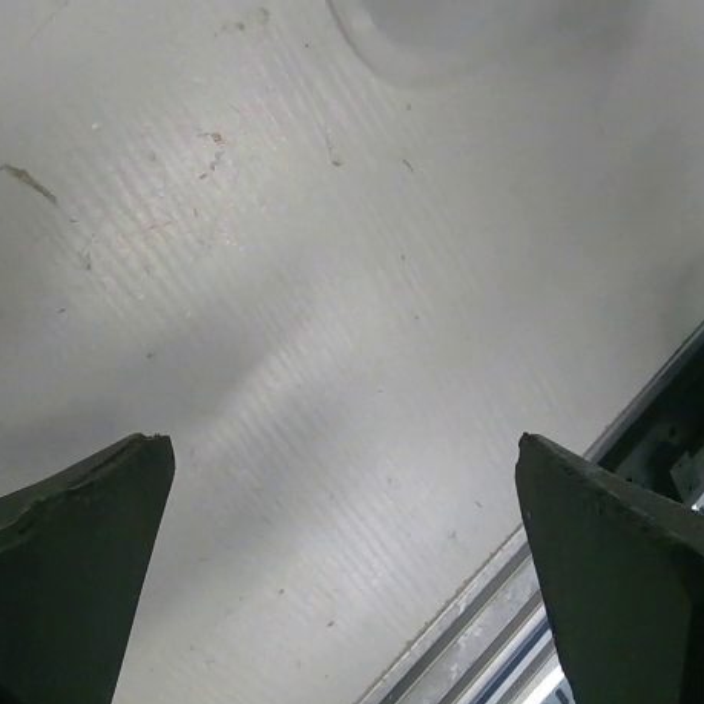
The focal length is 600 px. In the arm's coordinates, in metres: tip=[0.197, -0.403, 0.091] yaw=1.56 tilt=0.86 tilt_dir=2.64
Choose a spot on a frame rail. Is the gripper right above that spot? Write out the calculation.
Frame rail: pixel (460, 675)
Going straight down, the gripper lands at: (246, 401)
Error right in the picture ≈ 0.107 m
Error up in the picture ≈ -0.143 m
Picture right, in the arm's axes = (cos(yaw), sin(yaw)) = (cos(1.56), sin(1.56)) = (0.011, 1.000)
Picture up, in the arm's axes = (-sin(yaw), cos(yaw)) = (-1.000, 0.011)
Move = error right × picture right + error up × picture up = 0.107 × (0.011, 1.000) + (-0.143) × (-1.000, 0.011) = (0.144, 0.105) m
Goal = tip + move = (0.197, -0.403) + (0.144, 0.105) = (0.341, -0.298) m
Length of the move = √(0.144² + 0.105²) = 0.178 m
Lined up (within 0.02 m)? 0.178 ≥ 0.02, so no
